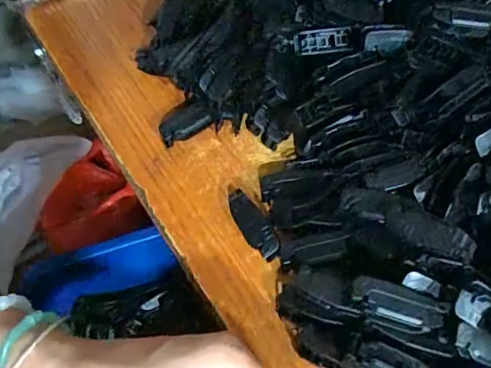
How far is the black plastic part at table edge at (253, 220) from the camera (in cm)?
31.6
